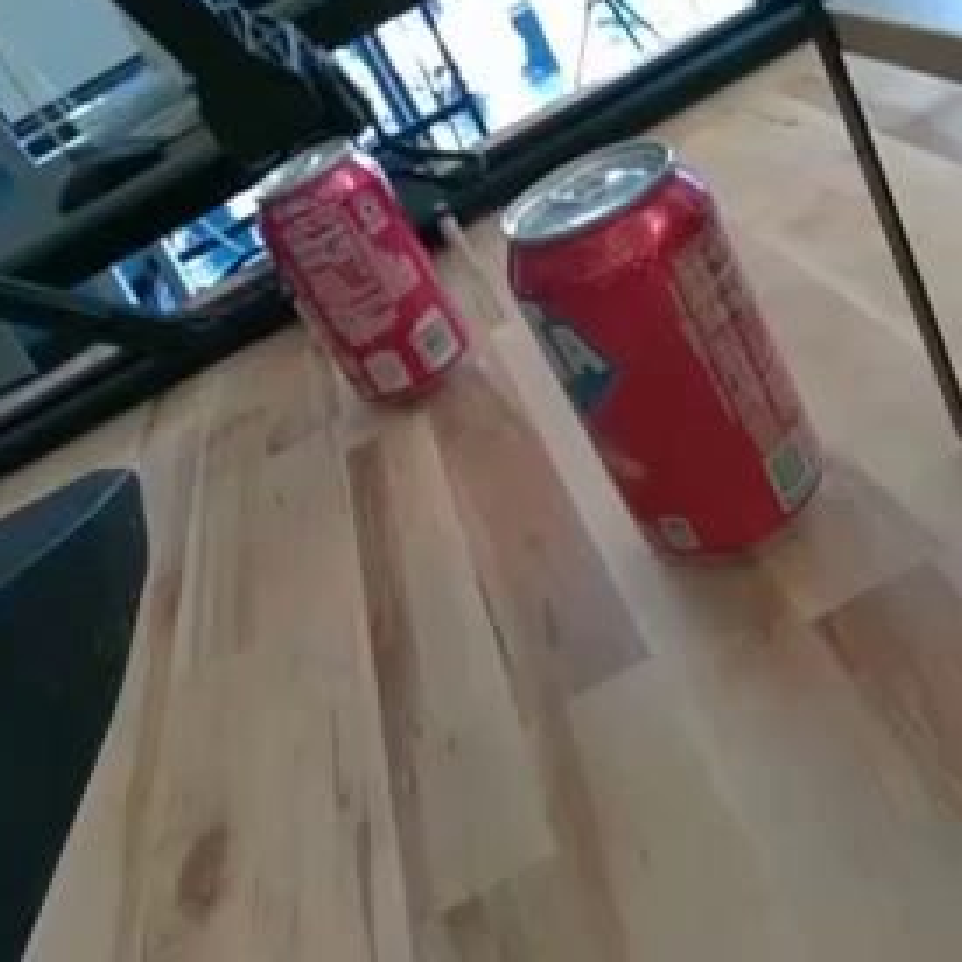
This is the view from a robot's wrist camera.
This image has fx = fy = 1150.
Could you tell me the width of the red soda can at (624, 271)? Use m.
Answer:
0.059 m.
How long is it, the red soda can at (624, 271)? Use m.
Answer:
0.128 m.
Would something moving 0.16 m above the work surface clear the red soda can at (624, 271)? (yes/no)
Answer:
Yes.
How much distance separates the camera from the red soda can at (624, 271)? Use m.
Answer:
0.312 m.
